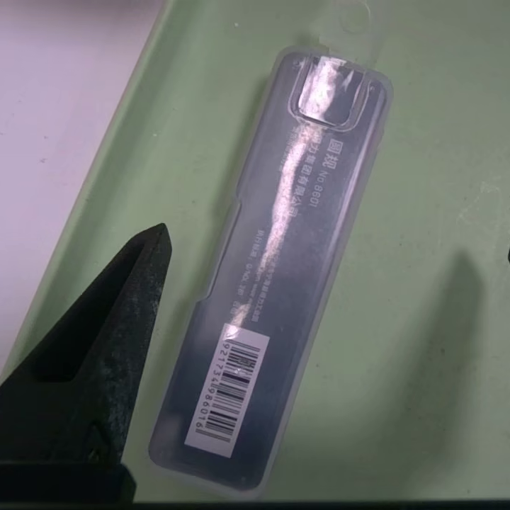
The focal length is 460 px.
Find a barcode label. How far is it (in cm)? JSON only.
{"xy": [228, 384], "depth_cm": 12.5}
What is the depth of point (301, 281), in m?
0.128
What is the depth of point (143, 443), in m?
0.140
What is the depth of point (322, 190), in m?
0.130
